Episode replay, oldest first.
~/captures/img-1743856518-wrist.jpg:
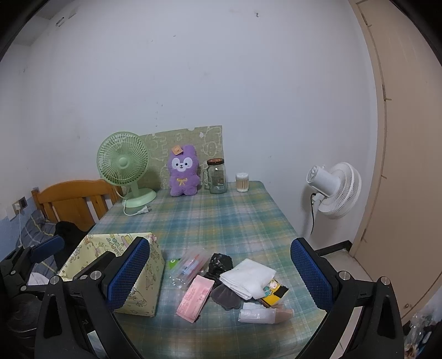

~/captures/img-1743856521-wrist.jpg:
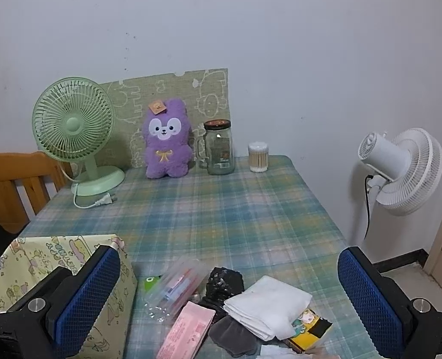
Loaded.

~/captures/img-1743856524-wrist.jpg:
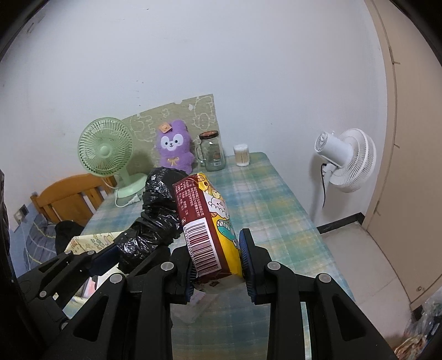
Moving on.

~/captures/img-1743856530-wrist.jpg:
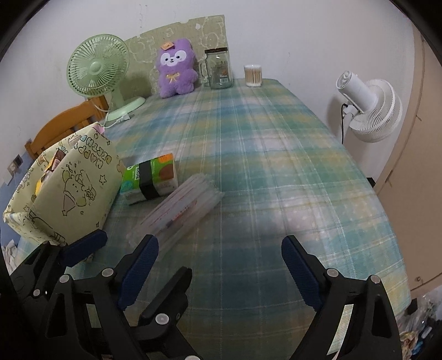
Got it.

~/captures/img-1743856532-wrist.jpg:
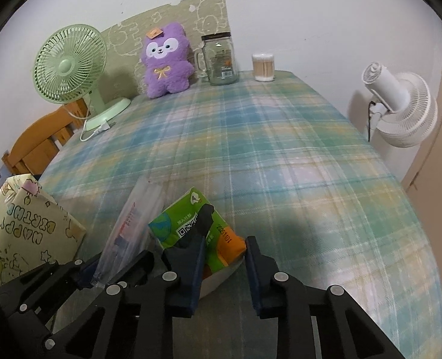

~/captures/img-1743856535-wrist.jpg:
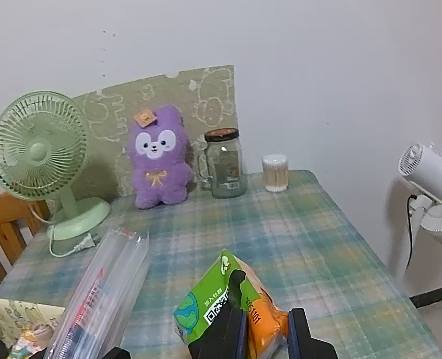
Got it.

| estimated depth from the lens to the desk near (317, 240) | 45.4 centimeters |
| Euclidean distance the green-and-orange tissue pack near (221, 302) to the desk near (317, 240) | 35.0 centimeters |
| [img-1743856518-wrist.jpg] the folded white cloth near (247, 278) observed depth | 25.9 centimeters |
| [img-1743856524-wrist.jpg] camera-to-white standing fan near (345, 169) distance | 55.9 centimeters |
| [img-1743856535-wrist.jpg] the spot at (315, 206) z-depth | 55.9 centimeters |
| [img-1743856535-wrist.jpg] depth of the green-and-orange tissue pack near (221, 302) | 14.4 centimeters |
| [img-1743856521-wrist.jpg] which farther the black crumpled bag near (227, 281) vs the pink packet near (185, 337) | The black crumpled bag |
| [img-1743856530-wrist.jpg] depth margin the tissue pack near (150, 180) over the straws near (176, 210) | 2.7 centimeters |
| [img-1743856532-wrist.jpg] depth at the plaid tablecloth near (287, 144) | 21.7 centimeters |
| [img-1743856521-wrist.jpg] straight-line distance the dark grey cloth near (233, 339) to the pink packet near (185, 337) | 5.5 centimeters |
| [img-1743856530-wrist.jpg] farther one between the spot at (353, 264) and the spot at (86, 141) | The spot at (86, 141) |
